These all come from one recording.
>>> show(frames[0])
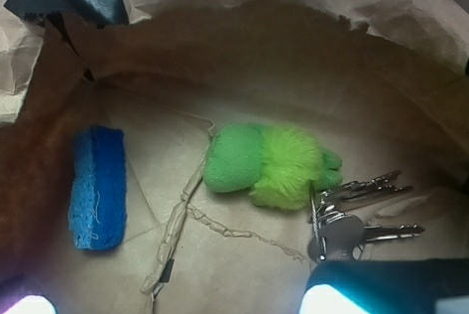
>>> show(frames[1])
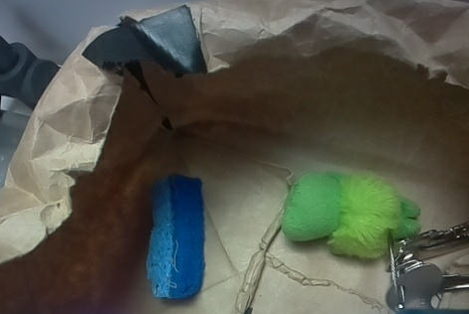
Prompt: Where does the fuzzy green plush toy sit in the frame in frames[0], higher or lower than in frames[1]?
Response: Higher

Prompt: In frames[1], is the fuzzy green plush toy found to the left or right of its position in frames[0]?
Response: Right

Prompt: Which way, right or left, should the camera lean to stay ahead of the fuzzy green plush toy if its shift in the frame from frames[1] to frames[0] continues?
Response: Left

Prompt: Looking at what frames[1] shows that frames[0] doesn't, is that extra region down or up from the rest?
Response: Up

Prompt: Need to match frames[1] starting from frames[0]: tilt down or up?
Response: Up

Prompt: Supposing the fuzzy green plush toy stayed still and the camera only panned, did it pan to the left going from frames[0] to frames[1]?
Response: Yes

